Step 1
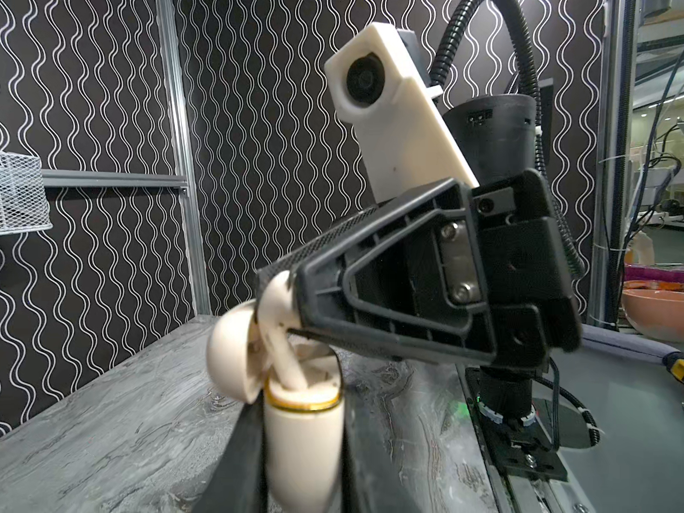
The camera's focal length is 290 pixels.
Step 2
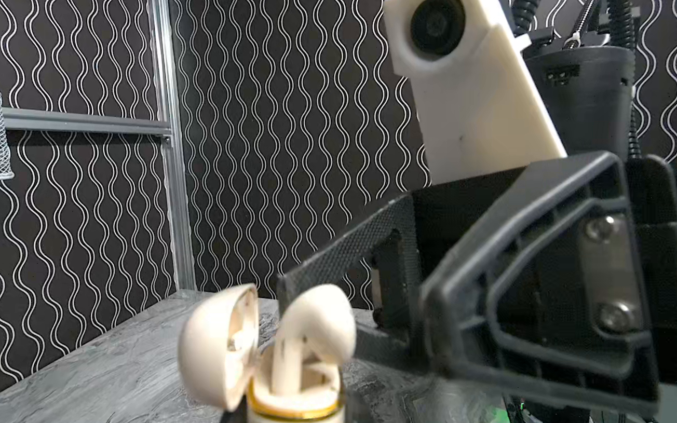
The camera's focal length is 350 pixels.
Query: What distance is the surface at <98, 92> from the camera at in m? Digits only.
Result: 0.691
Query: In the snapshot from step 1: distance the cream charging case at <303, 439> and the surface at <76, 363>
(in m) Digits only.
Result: 0.756
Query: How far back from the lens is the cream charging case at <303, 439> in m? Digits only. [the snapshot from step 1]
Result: 0.069
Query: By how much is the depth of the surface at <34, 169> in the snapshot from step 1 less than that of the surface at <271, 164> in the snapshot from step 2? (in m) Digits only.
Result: 0.437
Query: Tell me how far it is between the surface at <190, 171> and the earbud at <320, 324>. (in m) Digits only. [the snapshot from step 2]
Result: 0.915
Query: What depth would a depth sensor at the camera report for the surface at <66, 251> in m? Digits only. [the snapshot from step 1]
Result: 0.536
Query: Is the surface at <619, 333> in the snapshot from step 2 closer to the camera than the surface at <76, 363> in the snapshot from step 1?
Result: yes
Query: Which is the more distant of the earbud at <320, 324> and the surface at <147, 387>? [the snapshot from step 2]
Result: surface at <147, 387>
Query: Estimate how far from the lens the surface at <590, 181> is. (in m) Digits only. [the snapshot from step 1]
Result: 0.635
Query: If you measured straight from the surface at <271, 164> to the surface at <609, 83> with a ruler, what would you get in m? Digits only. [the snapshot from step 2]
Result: 0.698
